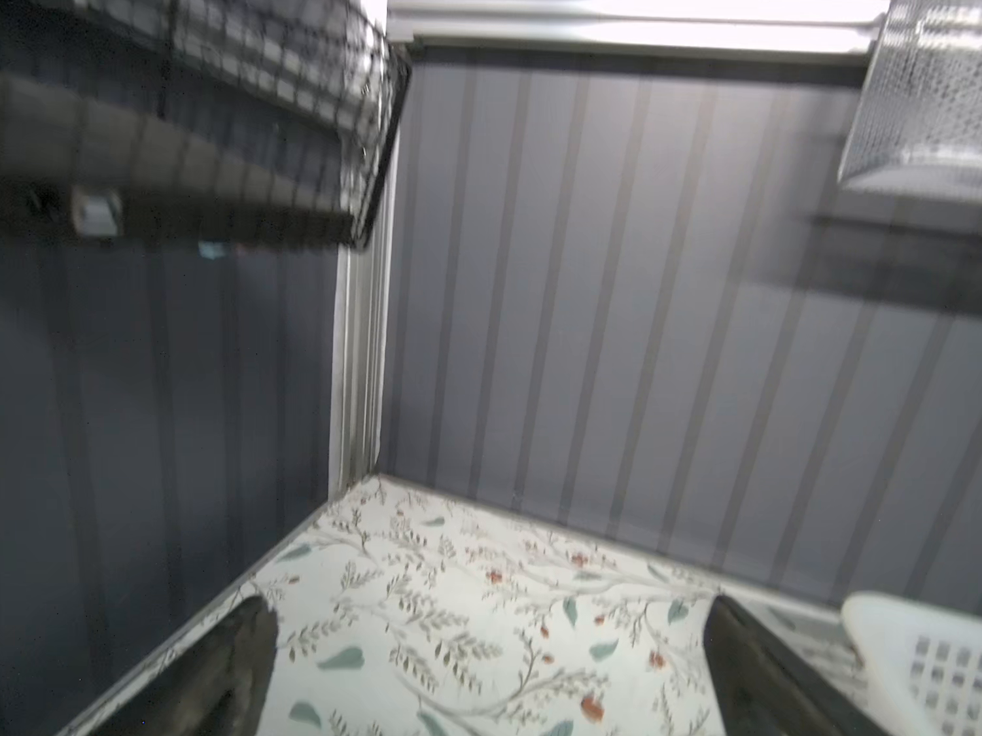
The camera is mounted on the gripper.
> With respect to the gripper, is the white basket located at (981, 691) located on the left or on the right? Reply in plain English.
For the white basket located at (981, 691), it's right.
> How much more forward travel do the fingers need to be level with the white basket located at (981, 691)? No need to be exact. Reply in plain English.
The white basket located at (981, 691): 10 cm.
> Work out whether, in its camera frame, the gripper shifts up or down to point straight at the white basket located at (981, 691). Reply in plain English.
Looks like down.
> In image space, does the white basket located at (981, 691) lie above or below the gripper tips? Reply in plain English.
In the photo, the white basket located at (981, 691) is below the gripper tips.
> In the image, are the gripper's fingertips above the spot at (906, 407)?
No.
